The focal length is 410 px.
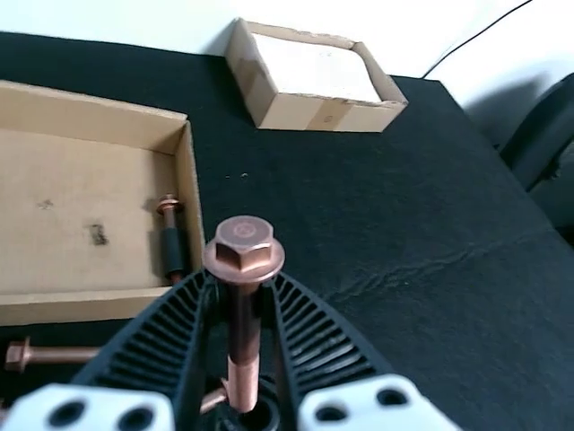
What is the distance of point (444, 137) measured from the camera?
567mm

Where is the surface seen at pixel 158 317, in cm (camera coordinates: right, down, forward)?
(-2.8, 2.6, 9.8)

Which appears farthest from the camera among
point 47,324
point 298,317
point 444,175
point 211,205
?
point 444,175

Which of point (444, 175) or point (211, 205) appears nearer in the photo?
point (211, 205)

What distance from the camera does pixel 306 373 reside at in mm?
84

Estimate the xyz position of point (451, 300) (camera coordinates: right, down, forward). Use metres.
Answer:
(0.168, 0.088, 0.395)

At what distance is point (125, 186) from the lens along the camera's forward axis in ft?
0.961

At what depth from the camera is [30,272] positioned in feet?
0.772

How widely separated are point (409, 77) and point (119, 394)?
644 millimetres

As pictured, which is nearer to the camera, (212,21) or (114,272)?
(114,272)

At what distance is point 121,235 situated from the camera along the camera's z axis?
0.890 feet

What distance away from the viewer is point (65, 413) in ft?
0.233

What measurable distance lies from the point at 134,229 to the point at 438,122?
1.538ft

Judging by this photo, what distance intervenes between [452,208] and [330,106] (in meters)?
0.194

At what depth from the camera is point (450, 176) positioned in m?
0.519

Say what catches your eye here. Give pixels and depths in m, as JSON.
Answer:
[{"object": "copper bolt", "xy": [242, 252], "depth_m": 0.106}, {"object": "loose bolt", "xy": [35, 353], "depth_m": 0.220}]

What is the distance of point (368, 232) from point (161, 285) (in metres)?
0.212

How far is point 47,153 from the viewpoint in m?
0.280
